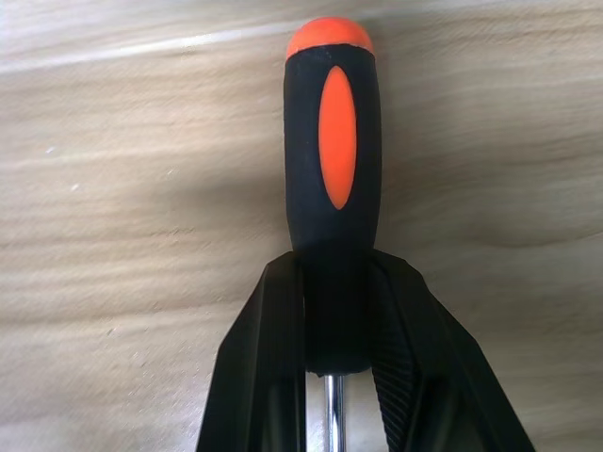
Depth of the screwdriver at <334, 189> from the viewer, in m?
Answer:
0.088 meters
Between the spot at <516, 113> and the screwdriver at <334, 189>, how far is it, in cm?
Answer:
6.2 centimeters
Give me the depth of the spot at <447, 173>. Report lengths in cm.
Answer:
10.6 centimeters
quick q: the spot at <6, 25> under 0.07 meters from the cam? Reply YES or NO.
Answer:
NO
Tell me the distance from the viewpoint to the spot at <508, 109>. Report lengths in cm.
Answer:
10.6 centimeters
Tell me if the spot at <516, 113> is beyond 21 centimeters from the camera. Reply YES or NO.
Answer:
NO
